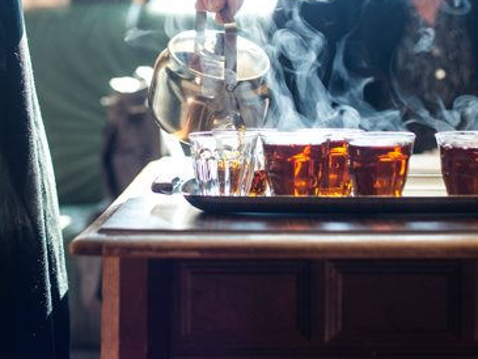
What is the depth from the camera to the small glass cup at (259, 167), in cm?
135.3
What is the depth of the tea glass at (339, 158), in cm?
131.5
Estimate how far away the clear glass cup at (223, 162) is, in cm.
126.1
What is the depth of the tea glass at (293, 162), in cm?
124.4
